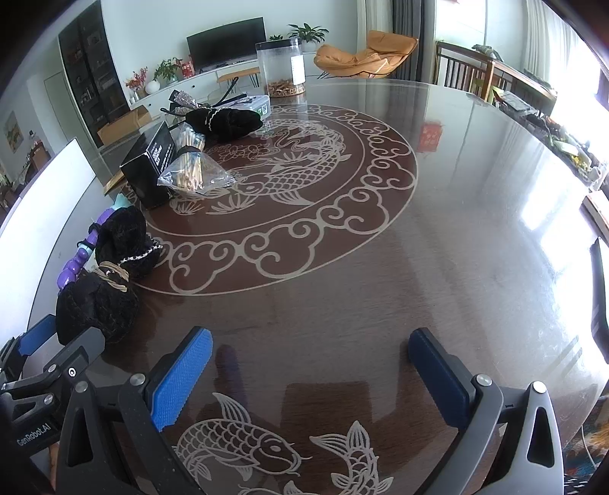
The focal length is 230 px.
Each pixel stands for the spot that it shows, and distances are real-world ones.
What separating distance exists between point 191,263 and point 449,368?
0.474ft

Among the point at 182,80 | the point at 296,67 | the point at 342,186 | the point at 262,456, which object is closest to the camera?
the point at 262,456

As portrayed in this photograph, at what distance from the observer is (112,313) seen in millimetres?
98

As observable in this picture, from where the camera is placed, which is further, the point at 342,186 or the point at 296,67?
the point at 296,67

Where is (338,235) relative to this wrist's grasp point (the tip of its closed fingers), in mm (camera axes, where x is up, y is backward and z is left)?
(53, -7, -17)

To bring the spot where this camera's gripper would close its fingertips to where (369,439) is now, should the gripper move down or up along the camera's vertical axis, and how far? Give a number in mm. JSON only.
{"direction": "down", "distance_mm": 38}

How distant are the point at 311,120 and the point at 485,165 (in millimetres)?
204

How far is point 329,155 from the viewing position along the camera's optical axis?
18.9 cm

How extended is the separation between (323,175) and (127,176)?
0.538 feet

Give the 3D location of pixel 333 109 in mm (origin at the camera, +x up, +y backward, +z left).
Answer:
(204, -262, -34)

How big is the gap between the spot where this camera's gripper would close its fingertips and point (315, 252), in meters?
0.042

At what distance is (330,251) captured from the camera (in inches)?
5.12

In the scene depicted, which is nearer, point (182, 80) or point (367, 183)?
point (367, 183)

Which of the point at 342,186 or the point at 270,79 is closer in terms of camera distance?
the point at 342,186

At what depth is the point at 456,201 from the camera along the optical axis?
150 millimetres

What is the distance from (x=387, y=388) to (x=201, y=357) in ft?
0.274

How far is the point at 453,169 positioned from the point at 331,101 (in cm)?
21.3

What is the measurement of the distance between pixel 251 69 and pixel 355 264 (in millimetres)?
2426

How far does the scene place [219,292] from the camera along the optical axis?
12.0 cm

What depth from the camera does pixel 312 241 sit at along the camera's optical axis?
5.31 inches

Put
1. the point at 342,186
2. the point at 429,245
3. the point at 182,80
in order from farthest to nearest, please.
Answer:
the point at 182,80, the point at 342,186, the point at 429,245

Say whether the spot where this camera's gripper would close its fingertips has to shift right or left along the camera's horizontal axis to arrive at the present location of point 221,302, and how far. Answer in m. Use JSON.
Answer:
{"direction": "left", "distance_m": 0.047}

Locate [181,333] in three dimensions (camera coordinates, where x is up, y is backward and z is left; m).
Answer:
(-0.037, -0.107, 0.066)

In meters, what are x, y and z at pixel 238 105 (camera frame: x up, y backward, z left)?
(0.192, -0.230, 0.084)

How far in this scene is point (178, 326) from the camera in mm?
110

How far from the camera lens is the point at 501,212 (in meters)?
0.142

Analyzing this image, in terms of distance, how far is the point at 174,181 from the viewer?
15.0cm
